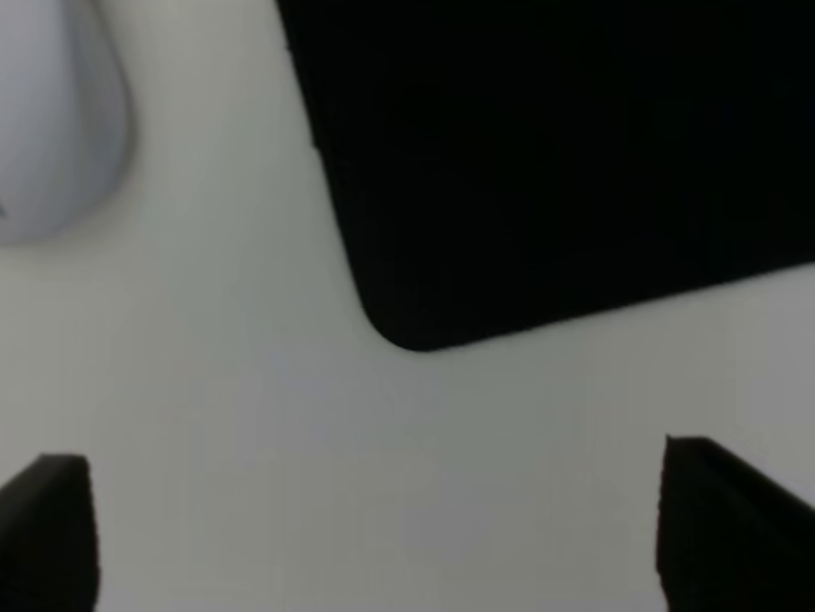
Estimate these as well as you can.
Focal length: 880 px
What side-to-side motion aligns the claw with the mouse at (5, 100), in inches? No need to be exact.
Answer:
Left: 3 inches
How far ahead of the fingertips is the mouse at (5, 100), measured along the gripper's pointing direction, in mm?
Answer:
88 millimeters
